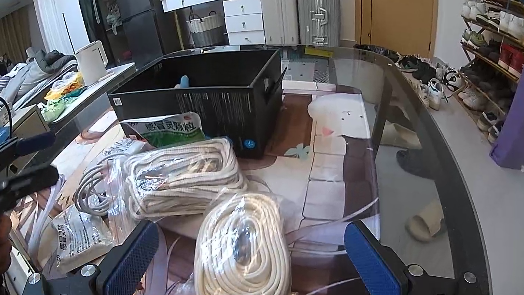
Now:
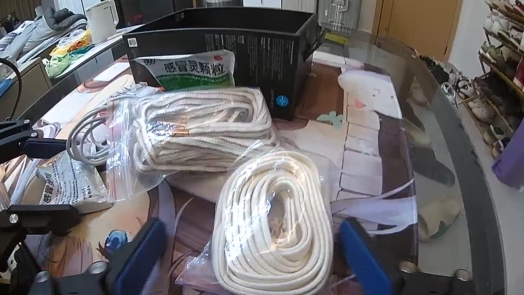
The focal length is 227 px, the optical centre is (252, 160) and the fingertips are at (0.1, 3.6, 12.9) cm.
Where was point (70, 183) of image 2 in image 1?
[81, 232]
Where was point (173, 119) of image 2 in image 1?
[156, 174]
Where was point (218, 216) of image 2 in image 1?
[197, 250]
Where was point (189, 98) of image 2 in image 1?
[167, 155]
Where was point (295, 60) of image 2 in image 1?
[253, 109]
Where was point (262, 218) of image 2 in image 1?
[229, 250]
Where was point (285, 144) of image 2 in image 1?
[254, 183]
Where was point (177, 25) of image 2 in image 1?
[154, 84]
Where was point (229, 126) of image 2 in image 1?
[202, 176]
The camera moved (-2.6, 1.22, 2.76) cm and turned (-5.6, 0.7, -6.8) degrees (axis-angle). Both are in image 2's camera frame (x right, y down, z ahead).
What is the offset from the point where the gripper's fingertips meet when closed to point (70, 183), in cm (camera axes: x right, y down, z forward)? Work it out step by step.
Match in image 1: (81, 232)
Lens distortion: too large to triangulate
Depth ≈ 13.0 cm
Right of the camera ≈ -13.8 cm
Down from the camera ≈ 1.8 cm
Offset = (right, down, depth) - fingertips = (-13.8, 1.8, 13.0) - (0.1, 3.6, 12.9) = (-13.9, -1.8, 0.1) cm
If I closed now, would that point be between the fingertips? no
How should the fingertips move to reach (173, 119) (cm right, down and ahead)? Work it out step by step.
Match in image 1: (156, 174)
Lens distortion: too large to triangulate
Depth ≈ 13.4 cm
Right of the camera ≈ -4.9 cm
Down from the camera ≈ -2.5 cm
Offset = (right, down, depth) - fingertips = (-4.9, -2.5, 13.4) - (0.1, 3.6, 12.9) = (-5.0, -6.1, 0.5) cm
If I closed now, would that point be between the fingertips? no
